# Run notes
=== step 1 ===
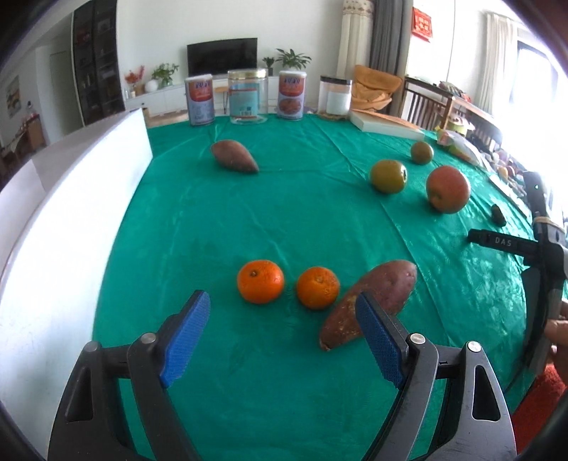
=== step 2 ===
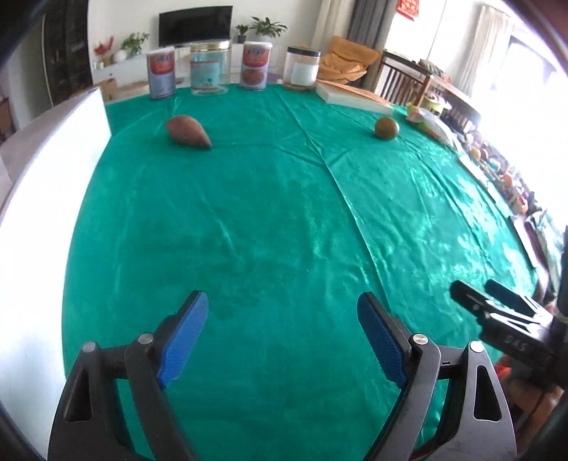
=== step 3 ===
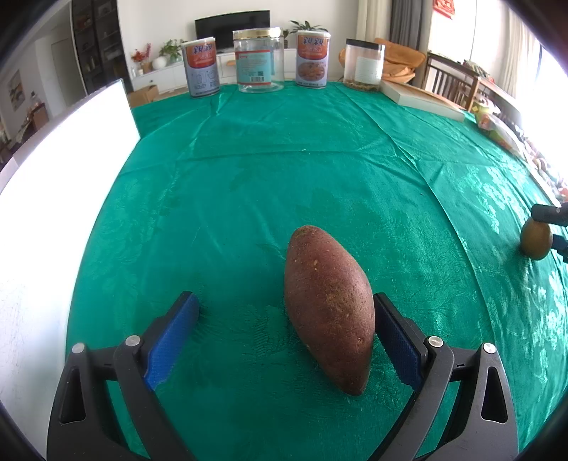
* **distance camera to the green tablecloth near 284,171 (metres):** 0.184
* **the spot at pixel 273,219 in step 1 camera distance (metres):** 0.226
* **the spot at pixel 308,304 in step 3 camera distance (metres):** 0.085
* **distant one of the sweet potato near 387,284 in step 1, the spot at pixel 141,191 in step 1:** spot at pixel 141,191 in step 1
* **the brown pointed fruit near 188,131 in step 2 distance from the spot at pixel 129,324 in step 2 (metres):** 0.236
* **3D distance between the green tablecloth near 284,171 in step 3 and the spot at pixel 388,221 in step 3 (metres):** 0.095
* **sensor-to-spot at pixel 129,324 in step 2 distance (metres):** 0.131
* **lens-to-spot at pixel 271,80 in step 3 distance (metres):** 0.320
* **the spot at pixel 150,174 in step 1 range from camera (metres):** 0.289
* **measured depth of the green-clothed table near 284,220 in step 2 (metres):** 0.213
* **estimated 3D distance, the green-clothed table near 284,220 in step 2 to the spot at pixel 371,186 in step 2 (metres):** 0.140
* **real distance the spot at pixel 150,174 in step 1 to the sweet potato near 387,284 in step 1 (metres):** 0.341
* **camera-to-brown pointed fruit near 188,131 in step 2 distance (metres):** 0.247
